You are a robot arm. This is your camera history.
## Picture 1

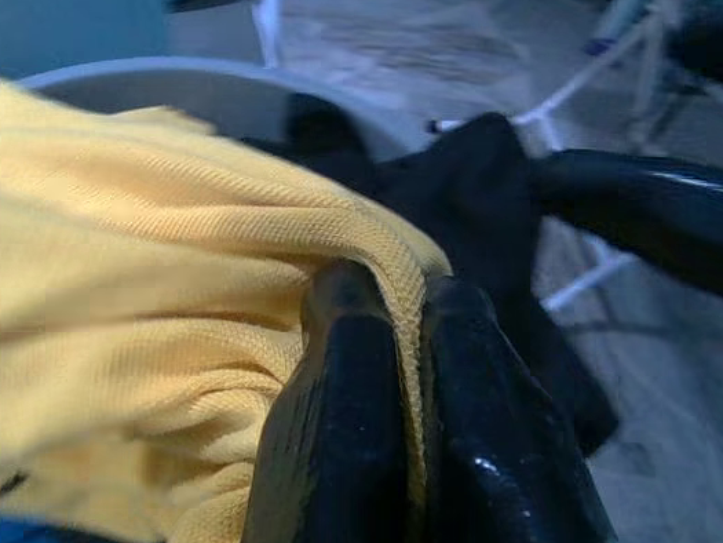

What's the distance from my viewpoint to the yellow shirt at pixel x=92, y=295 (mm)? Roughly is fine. 95
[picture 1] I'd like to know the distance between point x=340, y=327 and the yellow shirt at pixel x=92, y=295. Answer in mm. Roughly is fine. 50
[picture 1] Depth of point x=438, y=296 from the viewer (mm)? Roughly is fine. 77
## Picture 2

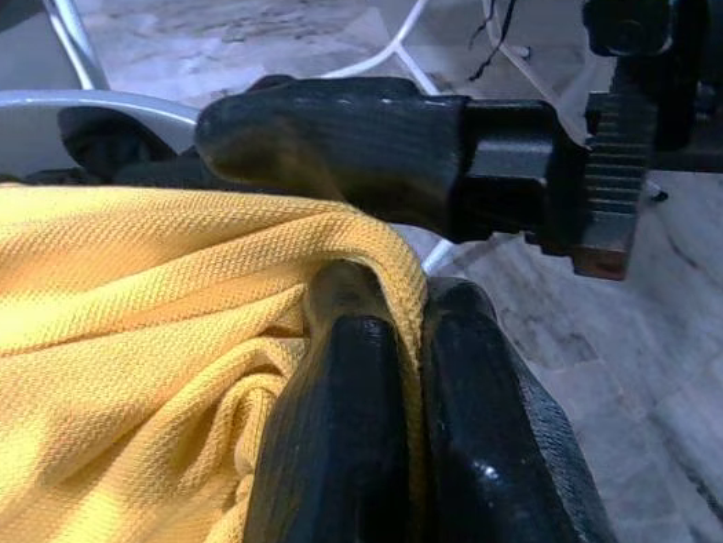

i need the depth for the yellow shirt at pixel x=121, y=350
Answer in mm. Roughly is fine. 91
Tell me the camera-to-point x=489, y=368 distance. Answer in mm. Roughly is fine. 66
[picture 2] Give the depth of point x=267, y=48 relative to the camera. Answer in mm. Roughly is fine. 1294
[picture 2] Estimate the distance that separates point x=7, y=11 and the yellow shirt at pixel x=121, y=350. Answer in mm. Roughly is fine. 767
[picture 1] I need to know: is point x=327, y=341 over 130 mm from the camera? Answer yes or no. No.
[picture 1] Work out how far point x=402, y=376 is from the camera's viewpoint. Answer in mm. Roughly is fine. 73
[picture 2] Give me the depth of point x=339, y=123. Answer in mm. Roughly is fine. 94
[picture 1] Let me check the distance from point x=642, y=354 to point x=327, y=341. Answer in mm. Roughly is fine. 1099
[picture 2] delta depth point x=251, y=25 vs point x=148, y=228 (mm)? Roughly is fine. 1250
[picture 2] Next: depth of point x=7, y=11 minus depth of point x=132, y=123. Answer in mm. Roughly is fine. 356
